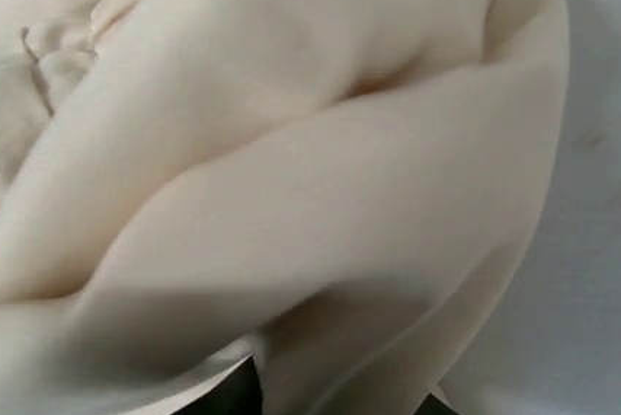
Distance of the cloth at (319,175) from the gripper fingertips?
6.9cm.
